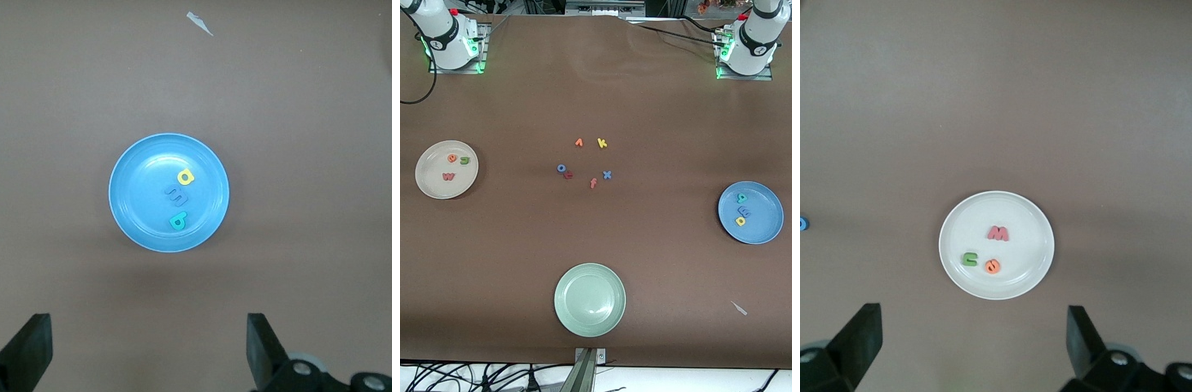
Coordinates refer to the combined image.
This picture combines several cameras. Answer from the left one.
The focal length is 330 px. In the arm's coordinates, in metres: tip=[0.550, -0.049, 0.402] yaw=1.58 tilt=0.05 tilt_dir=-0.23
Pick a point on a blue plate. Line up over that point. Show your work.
Blue plate: pixel (143, 217)
Going straight down, the gripper lands at: (168, 200)
Offset right in the image ≈ -0.042 m
Offset up in the image ≈ -0.030 m
Image right, in the arm's axes = (cos(yaw), sin(yaw)) = (cos(1.58), sin(1.58)) = (-0.009, 1.000)
Image up, in the arm's axes = (-sin(yaw), cos(yaw)) = (-1.000, -0.009)
Move = offset right * image right + offset up * image up = -0.042 * (-0.009, 1.000) + (-0.030) * (-1.000, -0.009) = (0.030, -0.042) m
New position = tip + move = (0.550, -0.049) + (0.030, -0.042) = (0.580, -0.091) m
Length of the move = sqrt(0.030^2 + (-0.042)^2) = 0.052 m
Already lined up (within 0.02 m)? 0.052 >= 0.02, so no
